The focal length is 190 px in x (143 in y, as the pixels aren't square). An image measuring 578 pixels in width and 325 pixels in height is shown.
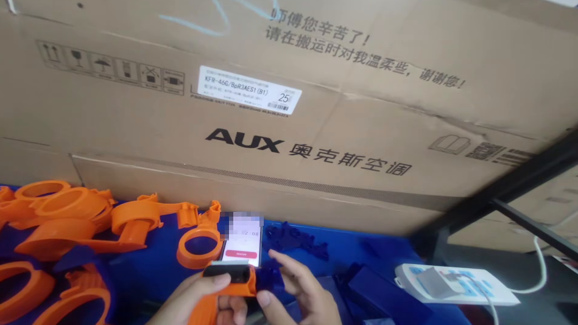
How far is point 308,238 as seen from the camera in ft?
1.51

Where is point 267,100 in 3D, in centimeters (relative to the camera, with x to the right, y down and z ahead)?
(-3.4, -12.3, 28.4)

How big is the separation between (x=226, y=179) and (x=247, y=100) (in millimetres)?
211

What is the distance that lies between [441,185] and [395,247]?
0.795 feet

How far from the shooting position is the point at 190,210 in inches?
16.88

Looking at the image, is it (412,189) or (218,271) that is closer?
(218,271)

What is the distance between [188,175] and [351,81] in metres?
0.36

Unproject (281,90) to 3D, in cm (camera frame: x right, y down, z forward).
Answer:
(-1.2, -13.7, 27.6)

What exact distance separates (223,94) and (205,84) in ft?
0.09

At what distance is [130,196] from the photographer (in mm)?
425

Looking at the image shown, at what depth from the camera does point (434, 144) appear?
369 mm

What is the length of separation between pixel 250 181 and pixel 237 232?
0.15 meters

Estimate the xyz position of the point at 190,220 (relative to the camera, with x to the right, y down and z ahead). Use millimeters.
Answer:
(-217, 167, 409)

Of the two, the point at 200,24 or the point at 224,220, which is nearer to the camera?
the point at 200,24

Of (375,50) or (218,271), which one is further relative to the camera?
(375,50)

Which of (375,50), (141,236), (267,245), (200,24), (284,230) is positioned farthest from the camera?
(284,230)

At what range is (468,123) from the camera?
347mm

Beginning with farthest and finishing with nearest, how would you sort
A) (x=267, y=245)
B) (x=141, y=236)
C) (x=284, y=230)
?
(x=284, y=230), (x=267, y=245), (x=141, y=236)

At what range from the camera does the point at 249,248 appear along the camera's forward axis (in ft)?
1.30

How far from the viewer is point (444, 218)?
0.52 m

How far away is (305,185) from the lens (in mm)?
415

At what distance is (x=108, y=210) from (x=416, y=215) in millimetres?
672

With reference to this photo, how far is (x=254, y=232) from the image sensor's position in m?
0.43
